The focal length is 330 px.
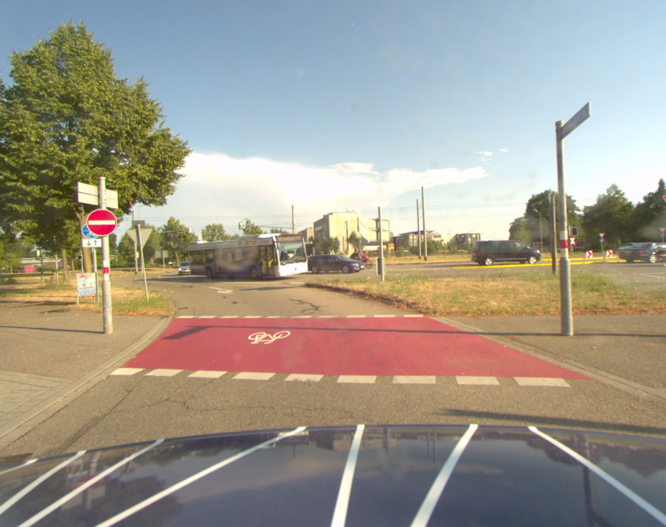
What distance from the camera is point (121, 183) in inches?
545

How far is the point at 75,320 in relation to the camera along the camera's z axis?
1074cm

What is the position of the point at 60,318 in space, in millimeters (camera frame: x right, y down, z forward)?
(-8575, 1737, 11444)

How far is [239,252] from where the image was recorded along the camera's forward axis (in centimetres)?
2372

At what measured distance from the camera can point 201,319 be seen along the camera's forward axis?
9971 millimetres

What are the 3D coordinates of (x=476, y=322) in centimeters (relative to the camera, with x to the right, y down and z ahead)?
(324, 132, 725)

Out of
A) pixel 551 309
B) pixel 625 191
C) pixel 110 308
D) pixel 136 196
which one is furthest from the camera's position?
pixel 625 191

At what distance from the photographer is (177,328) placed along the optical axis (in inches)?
355

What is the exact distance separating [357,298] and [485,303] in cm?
470

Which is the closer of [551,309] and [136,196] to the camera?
[551,309]

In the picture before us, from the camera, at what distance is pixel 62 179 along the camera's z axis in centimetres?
1262

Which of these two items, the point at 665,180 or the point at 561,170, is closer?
the point at 561,170

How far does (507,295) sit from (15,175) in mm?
16534

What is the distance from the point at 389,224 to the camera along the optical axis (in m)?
15.2

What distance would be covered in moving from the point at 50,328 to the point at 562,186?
41.2ft

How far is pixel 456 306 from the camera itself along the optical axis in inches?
322

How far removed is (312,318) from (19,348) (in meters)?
6.10

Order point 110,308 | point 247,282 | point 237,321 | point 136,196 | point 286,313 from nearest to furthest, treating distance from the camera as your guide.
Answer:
point 237,321, point 286,313, point 110,308, point 136,196, point 247,282

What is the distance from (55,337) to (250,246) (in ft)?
47.9

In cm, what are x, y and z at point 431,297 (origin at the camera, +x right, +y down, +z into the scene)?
(318, 107, 1034)

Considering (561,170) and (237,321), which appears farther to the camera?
(237,321)

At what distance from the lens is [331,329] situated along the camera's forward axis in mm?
7580

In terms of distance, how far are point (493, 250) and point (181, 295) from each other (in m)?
21.6
